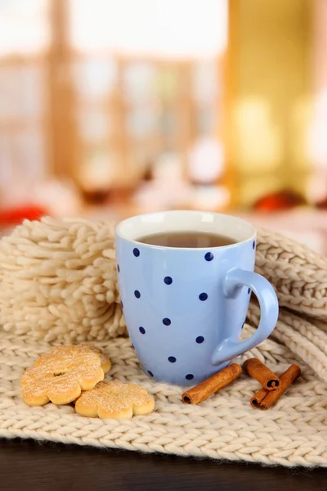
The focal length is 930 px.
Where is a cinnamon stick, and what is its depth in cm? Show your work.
Position in the image: (212, 385)
Opposite edges: (183, 402), (240, 367)
Size in the image = √((240 - 183)² + (402 - 367)²) = 67 px
Physical size ≈ 4.2 cm
Depth = focal length · physical size / size in the image = 930 · 4.2 / 67 = 58.3 cm
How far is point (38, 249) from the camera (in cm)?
65.3
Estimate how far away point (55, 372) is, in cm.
58.4
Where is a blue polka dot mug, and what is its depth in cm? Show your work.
Position in the image: (190, 295)
Opposite edges: (173, 211), (204, 378)
Size in the image = √((204 - 173)² + (378 - 211)²) = 170 px
Physical size ≈ 10.6 cm
Depth = focal length · physical size / size in the image = 930 · 10.6 / 170 = 58.0 cm
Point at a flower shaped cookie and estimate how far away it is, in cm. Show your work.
Position in the image: (64, 375)
Opposite edges: (23, 392), (105, 357)
Size in the image = √((105 - 23)² + (392 - 357)²) = 89 px
Physical size ≈ 5.6 cm
Depth = focal length · physical size / size in the image = 930 · 5.6 / 89 = 58.5 cm
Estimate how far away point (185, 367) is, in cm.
59.4
